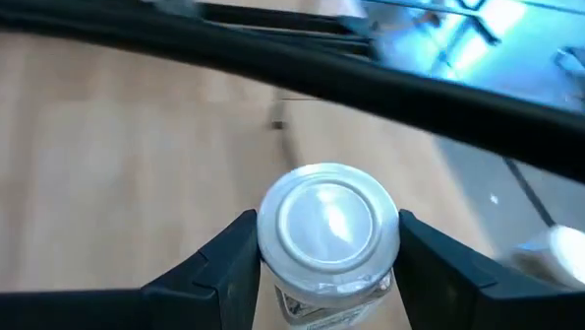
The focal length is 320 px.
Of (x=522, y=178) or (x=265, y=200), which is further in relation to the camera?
(x=522, y=178)

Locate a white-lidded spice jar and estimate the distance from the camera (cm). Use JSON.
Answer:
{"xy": [326, 228], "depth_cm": 9.2}

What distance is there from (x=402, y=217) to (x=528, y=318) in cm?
5.0

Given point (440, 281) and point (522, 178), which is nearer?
point (440, 281)

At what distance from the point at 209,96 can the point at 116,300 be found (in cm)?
40.2

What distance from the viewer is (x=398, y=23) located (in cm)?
244.5

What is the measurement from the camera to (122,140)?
346mm

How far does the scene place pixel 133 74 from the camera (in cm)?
39.9

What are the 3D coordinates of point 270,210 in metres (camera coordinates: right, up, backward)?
(-0.007, -0.014, -0.096)

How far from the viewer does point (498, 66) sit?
2491mm

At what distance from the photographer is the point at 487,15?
295.4 cm

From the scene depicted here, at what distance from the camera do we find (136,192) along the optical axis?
0.319m

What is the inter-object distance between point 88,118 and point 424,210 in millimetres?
382

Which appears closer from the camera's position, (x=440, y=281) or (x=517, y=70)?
(x=440, y=281)

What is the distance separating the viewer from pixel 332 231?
0.301ft

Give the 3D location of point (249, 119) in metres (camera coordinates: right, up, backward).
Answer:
(-0.055, 0.058, -0.409)

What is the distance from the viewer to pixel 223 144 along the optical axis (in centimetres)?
37.9

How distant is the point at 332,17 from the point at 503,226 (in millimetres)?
1525
